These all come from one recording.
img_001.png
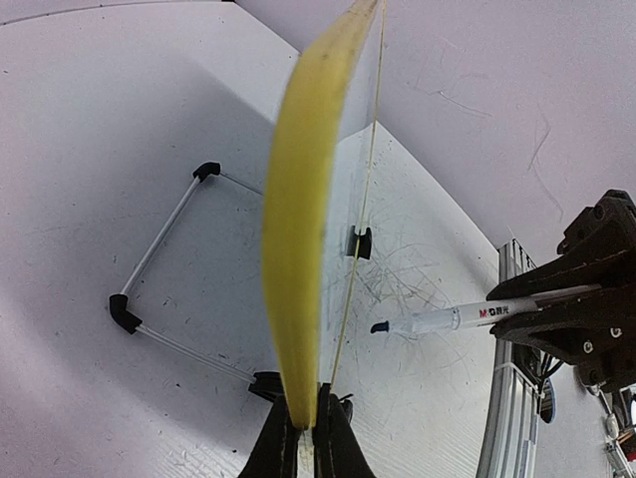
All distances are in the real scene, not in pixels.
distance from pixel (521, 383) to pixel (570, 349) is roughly 30.3 cm
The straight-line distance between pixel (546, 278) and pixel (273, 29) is 65.5 cm.
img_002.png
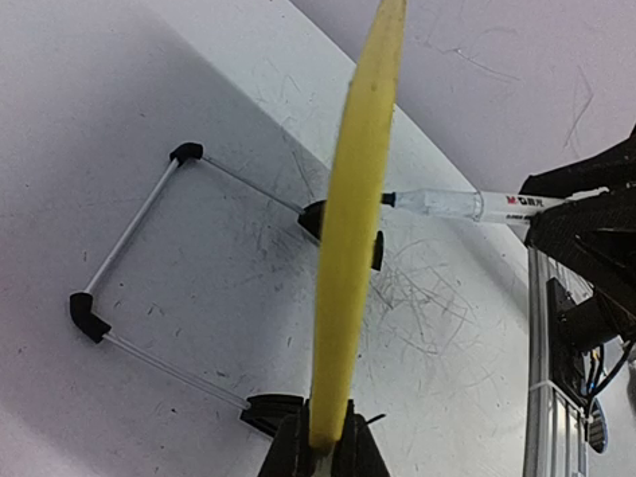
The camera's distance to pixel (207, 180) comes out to 30.8 cm.
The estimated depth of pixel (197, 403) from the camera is 21.9 cm.
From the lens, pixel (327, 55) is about 56.0 cm away.
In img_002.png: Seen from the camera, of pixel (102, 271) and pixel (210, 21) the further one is pixel (210, 21).
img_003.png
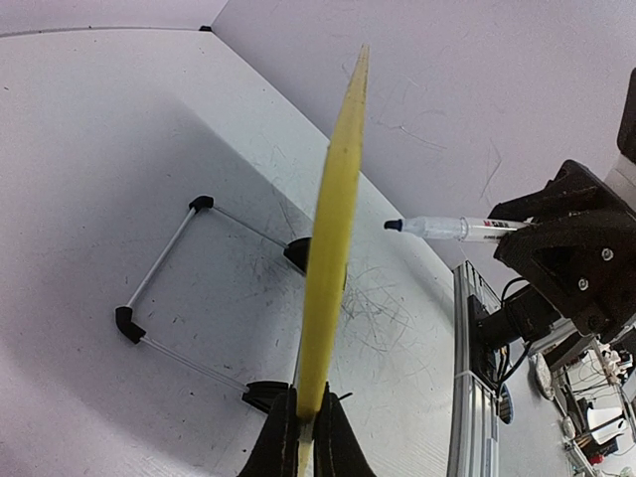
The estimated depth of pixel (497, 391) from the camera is 44.6 cm.
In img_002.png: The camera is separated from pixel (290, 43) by 51.0 cm.
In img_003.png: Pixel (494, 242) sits 13.1 cm from the camera.
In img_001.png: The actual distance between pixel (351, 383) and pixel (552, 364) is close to 38.8 cm.
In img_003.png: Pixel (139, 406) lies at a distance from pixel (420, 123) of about 60.1 cm.
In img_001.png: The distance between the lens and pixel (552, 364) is 41.8 cm.
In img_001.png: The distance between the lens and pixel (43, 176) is 18.7 cm.
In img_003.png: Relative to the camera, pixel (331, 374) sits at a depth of 28.8 cm.
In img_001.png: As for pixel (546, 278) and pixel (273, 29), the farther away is pixel (273, 29).
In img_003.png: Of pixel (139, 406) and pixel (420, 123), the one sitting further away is pixel (420, 123).
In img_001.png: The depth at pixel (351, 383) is 25.1 cm.
